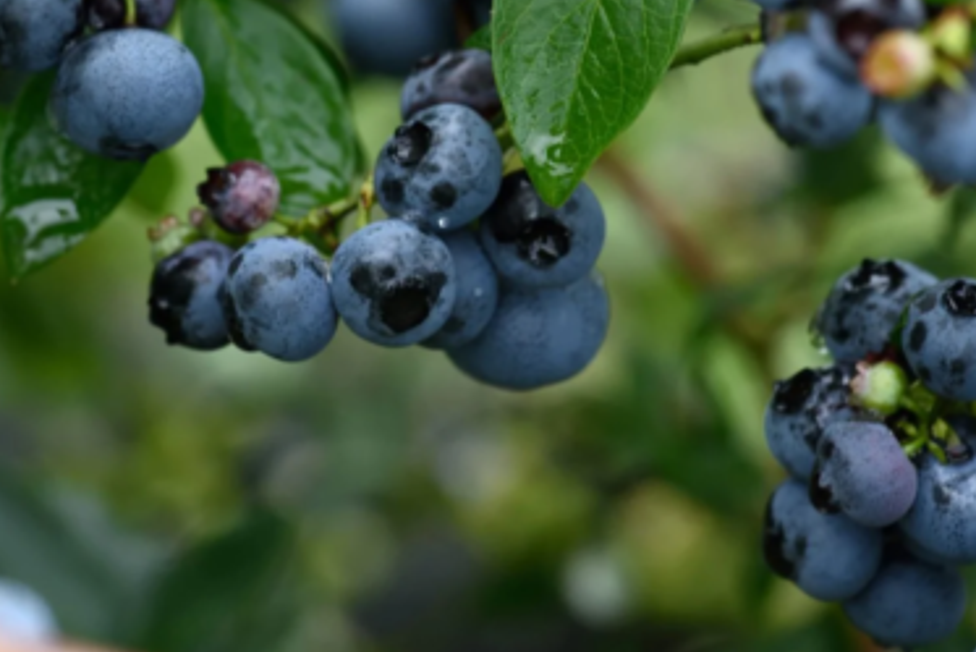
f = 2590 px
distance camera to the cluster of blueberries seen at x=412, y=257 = 256 mm
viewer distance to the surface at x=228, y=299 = 262 mm
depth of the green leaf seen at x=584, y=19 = 265 mm
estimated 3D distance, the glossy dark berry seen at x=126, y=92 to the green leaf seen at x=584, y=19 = 47 mm
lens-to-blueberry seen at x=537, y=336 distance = 273 mm
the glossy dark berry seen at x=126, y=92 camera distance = 265 mm
